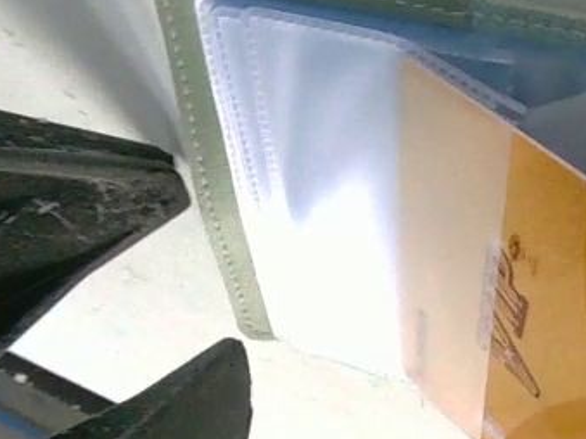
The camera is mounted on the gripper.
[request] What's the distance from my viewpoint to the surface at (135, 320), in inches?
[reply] 9.9
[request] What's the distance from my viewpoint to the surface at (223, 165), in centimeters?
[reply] 16.7
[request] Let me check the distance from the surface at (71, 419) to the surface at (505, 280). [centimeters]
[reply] 28.7
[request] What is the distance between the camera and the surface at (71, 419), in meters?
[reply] 0.354
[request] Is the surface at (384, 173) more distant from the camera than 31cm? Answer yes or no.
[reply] No.
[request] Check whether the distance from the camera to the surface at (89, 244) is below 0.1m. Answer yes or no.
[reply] No.
